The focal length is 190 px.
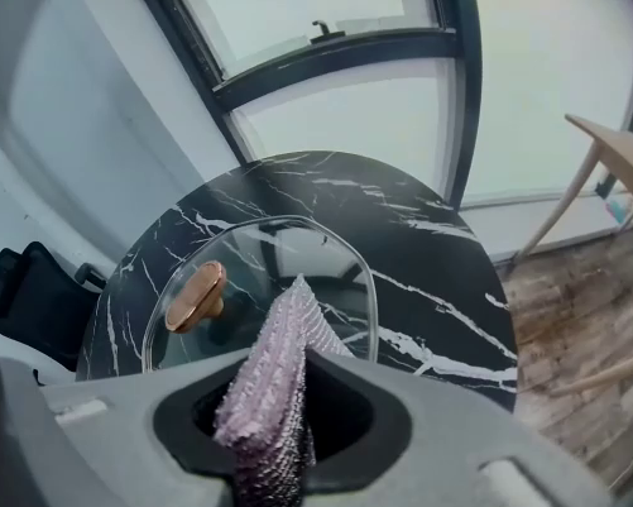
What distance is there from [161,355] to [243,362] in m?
0.224

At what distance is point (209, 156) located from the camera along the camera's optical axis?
1.685ft

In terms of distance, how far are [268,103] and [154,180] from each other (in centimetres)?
50.7

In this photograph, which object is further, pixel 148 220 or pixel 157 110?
pixel 148 220

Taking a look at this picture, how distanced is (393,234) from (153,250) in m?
0.491

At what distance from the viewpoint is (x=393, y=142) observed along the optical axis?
0.742 meters

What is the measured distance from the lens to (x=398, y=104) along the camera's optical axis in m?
0.612

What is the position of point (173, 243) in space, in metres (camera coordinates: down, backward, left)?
(-0.022, -0.340, 0.305)

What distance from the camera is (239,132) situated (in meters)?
0.647

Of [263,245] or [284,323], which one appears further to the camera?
[263,245]

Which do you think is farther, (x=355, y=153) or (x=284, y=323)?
(x=355, y=153)

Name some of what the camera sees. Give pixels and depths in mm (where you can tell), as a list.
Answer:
- pale purple knitted cloth (273, 401)
- lid (319, 252): 225 mm
- knob (195, 297): 139 mm

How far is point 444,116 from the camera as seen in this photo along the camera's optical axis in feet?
2.056

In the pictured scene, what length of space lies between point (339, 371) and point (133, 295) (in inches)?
17.06

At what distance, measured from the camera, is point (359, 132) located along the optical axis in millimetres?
715

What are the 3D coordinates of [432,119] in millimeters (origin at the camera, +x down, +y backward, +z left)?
(-544, -643, -495)

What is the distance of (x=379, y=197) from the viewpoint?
0.836ft

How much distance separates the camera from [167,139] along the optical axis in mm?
369
